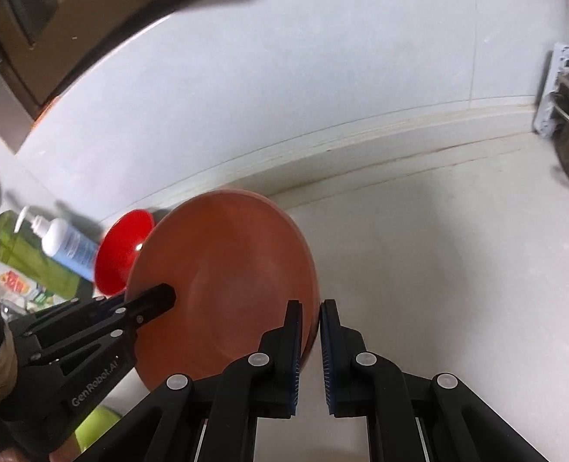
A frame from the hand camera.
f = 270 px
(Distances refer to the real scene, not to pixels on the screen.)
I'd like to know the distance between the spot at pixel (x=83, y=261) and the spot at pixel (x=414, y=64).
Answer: about 18.8 in
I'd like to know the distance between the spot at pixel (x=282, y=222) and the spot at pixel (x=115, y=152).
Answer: about 9.6 in
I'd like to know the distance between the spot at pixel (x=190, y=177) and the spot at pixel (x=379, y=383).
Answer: about 11.7 in
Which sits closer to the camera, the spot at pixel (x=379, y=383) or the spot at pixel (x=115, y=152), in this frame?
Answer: the spot at pixel (x=379, y=383)
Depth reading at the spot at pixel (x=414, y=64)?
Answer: about 8.1 in
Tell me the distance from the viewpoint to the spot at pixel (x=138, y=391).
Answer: about 9.3 in
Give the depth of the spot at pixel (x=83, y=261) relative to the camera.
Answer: about 12.0 in
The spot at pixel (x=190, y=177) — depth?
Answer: about 11.8 in
